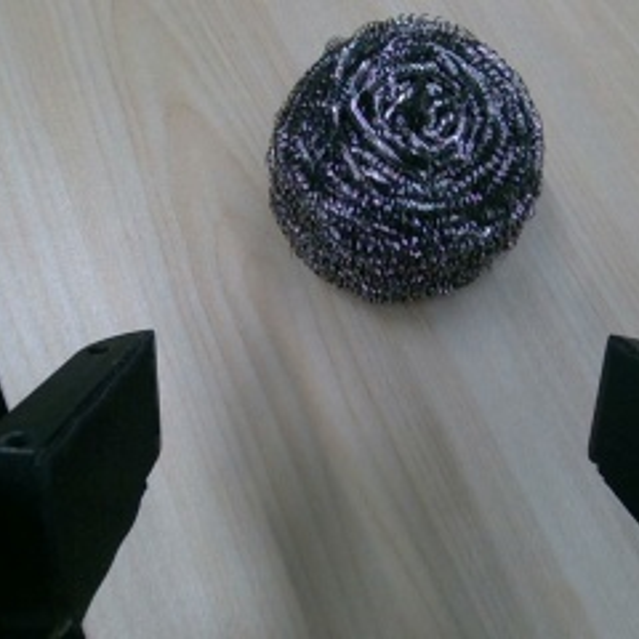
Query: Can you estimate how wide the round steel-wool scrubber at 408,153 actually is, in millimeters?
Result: 58
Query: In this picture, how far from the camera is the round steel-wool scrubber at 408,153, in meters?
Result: 0.118
